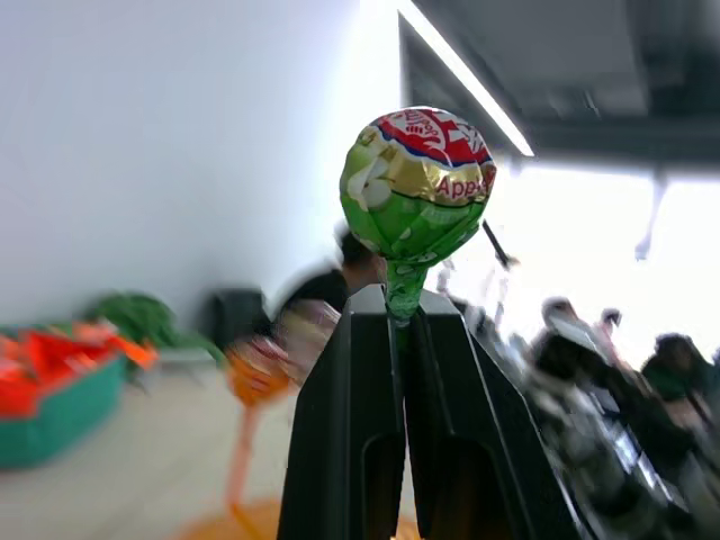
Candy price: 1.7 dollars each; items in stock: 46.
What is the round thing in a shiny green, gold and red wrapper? An apple lollipop
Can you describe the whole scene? A dark gripper holds a wrapped lollipop upright in the middle of a bright indoor room. Behind it, blurred, are another lollipop on an orange stick, a teal container of orange items on the left and a few people. A white wall is on the left, with bright windows and a strip light on the right.
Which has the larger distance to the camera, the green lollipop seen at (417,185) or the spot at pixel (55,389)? The spot at pixel (55,389)
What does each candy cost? Each candy costs 1.7 dollars.
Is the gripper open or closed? The gripper is closed, with its jaws pinching the stick end of something.
